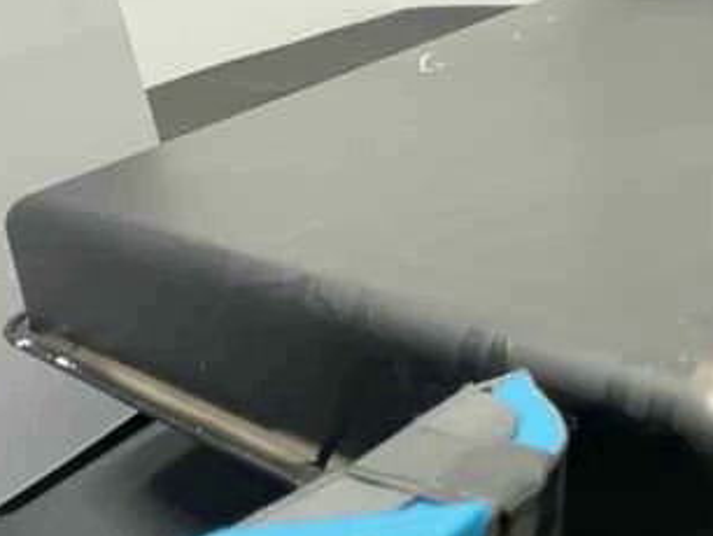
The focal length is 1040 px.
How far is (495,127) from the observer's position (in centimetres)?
31.6

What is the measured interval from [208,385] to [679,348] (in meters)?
0.137

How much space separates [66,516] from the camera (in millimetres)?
380

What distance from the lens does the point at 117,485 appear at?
0.394 meters

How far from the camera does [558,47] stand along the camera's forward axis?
0.397 m

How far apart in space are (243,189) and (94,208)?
0.047 metres

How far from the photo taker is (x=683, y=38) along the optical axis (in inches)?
14.59

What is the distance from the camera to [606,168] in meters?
0.262

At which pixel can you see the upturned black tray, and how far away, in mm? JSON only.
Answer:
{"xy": [683, 192], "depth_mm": 237}

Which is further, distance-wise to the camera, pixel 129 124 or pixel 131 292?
pixel 129 124

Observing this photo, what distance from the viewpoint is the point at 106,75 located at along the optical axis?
0.407m

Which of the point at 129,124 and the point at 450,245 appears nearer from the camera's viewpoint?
the point at 450,245

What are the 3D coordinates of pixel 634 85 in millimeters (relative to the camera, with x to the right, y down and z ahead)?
(87, -57, 326)

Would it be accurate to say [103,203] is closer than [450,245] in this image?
No

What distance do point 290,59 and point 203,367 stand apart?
3.254ft

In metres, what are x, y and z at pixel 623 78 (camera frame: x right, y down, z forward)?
(0.086, -0.061, 0.338)

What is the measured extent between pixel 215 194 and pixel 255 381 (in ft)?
0.241

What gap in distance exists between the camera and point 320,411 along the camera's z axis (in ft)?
0.770
